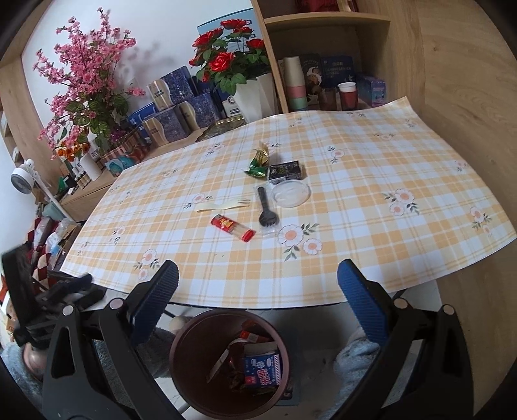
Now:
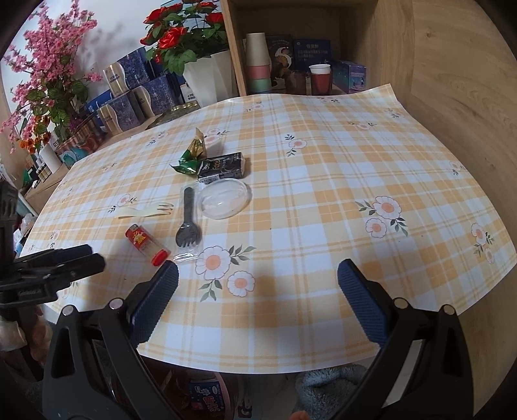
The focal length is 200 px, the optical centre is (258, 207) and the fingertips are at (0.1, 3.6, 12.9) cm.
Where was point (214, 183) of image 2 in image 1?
[282, 183]
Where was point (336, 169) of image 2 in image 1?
[367, 171]
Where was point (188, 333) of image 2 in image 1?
[277, 283]
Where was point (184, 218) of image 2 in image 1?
[263, 208]
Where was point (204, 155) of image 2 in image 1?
[268, 163]
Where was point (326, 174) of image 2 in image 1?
[360, 175]
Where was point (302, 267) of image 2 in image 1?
[351, 234]
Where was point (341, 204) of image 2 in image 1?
[373, 195]
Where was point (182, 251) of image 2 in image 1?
[266, 230]
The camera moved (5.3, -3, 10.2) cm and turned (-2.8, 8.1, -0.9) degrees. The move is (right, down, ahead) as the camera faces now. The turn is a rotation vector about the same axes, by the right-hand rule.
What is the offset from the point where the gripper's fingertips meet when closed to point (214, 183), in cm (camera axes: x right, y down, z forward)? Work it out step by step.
Match in image 1: (282, 183)
Lens distortion: small
Corrected for the turn = (282, 183) rotated by (2.8, -8.1, 0.9) degrees = (254, 173)
Shift in x = 254 - 214 = 40 px
Pixels from centre = 254 - 258 = -4 px
Depth = (focal length * move right - pixels from centre * move ahead) / shift = (200 * 5.3 - (-4) * 10.2) / 40 = (1060 - (-40.8)) / 40 = 1100.8 / 40 = 27.5 cm
Right of the camera ≈ -6.2 cm
Down from the camera ≈ -3.4 cm
From the fingertips = (right, down, depth) - fingertips = (-6.2, -3.4, 27.5) - (0.1, 3.6, 12.9) = (-6.3, -7.0, 14.6) cm
Between the fingers? no
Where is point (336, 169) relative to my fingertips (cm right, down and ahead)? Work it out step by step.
Match in image 1: (367, 171)
Lens distortion: too large to triangulate
Estimated depth ≈ 26.7 cm
Right of the camera ≈ 11.1 cm
Down from the camera ≈ -5.4 cm
From the fingertips = (right, down, depth) - fingertips = (11.1, -5.4, 26.7) - (0.1, 3.6, 12.9) = (11.0, -9.0, 13.8) cm
Between the fingers? no
